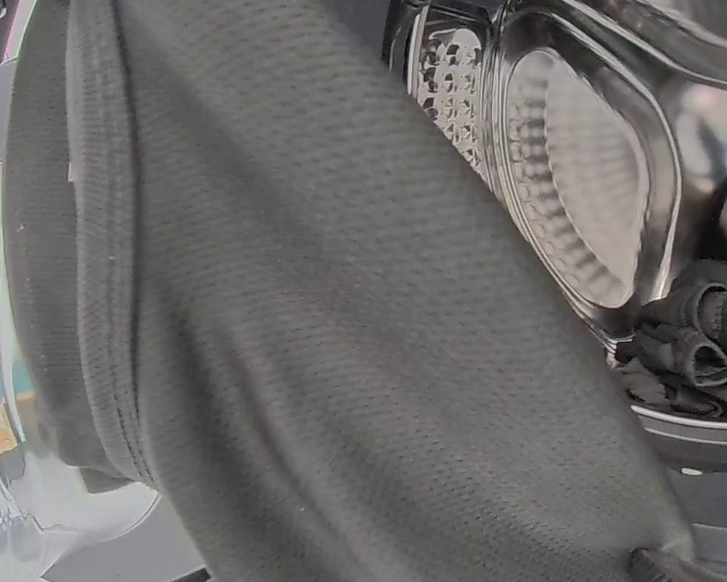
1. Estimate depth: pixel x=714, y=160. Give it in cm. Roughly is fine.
24 cm or so.
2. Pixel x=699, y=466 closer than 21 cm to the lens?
yes
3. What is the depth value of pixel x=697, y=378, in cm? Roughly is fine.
Somewhere near 15 cm.
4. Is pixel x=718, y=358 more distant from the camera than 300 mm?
no
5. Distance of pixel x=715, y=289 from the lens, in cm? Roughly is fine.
The depth is 16 cm.
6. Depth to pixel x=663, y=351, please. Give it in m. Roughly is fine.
Close to 0.17 m.
